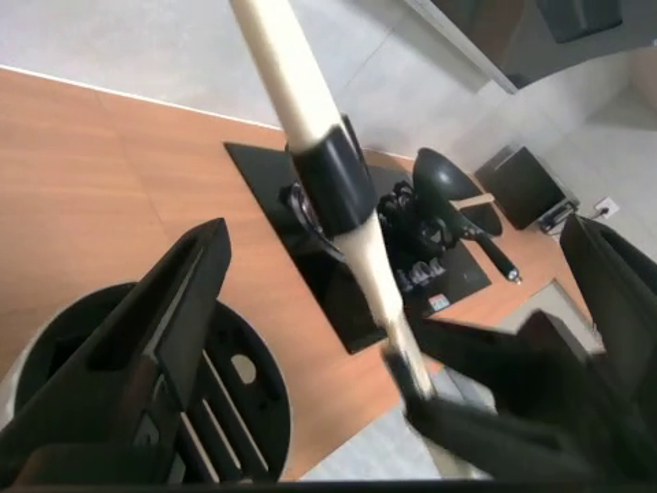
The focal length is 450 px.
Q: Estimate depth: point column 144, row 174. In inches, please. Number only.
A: 24.0
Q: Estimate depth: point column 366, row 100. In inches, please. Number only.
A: 36.6
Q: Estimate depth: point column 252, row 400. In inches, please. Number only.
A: 10.2
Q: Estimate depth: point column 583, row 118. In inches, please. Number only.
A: 67.4
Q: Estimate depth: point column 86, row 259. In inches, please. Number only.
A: 18.7
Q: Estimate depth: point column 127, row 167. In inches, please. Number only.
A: 23.5
